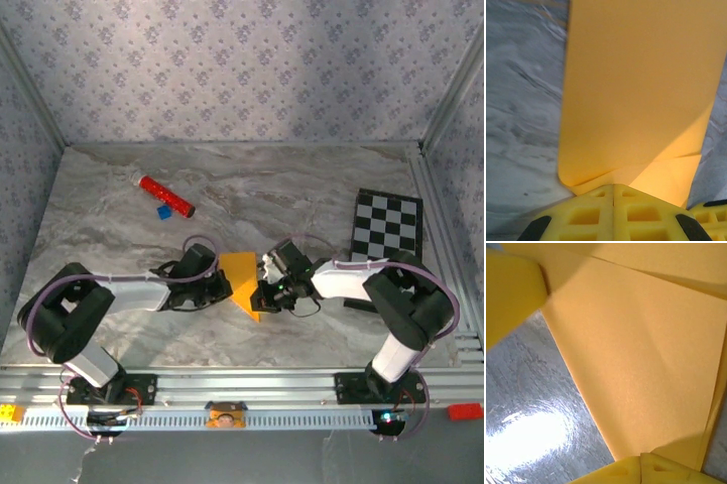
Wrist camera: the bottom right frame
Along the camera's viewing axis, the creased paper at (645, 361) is 7.7 centimetres out.
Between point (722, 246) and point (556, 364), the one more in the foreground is point (722, 246).
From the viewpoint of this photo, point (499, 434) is 19.8 centimetres away.
